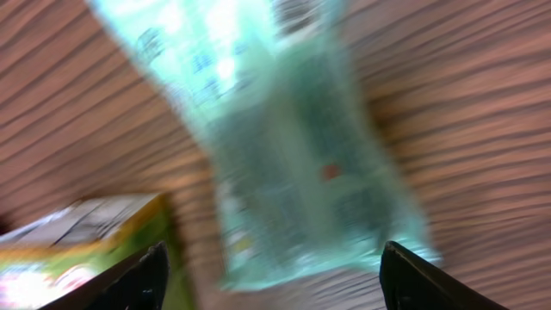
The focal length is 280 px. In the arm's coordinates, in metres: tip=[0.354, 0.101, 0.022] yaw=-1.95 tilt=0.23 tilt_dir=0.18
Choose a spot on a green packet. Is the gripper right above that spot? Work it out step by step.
Green packet: at (242, 58)
Going straight down, the gripper lands at: (281, 217)
Gap right in the image ≈ -0.016 m
Gap up in the image ≈ 0.067 m
Image right, in the arm's axes = (cos(yaw), sin(yaw)) = (cos(-1.95), sin(-1.95)) = (-0.370, -0.929)
Image up, in the arm's axes = (-sin(yaw), cos(yaw)) = (0.929, -0.370)
Move = gap right × image right + gap up × image up = -0.016 × (-0.370, -0.929) + 0.067 × (0.929, -0.370) = (0.068, -0.010) m
Target = tip + move = (0.354, 0.101) + (0.068, -0.010) = (0.422, 0.091) m
Length of the move = √(0.068² + (-0.010)²) = 0.069 m
Lined up (within 0.02 m)? 0.069 ≥ 0.02, so no
